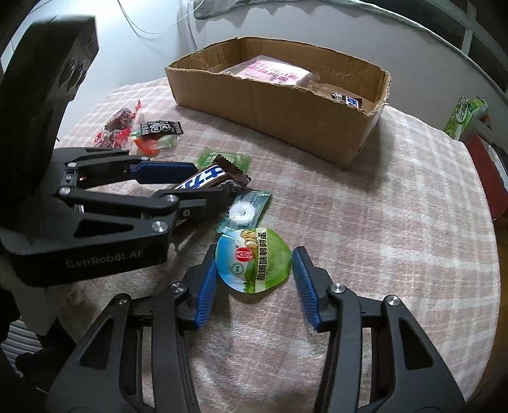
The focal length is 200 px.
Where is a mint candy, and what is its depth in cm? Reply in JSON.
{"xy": [243, 210], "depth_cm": 14.1}
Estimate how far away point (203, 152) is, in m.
0.184
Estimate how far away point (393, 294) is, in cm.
10.0
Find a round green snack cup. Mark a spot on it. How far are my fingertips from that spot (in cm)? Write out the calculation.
Where the fingertips would meet: pixel (256, 254), depth ≈ 12.9 cm
Round green snack cup: pixel (253, 260), depth ≈ 10.8 cm
Ahead = object depth − fingertip depth = 10.8 − 12.9 = -2.1 cm
Right of the fingertips ≈ -0.2 cm
Down from the fingertips ≈ -0.3 cm
Total distance = √(ahead² + right² + down²) = √((-2.1)² + (-0.2)² + (-0.3)²) = 2.1 cm
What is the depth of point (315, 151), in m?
0.168
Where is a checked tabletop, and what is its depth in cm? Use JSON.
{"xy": [397, 222], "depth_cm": 13.1}
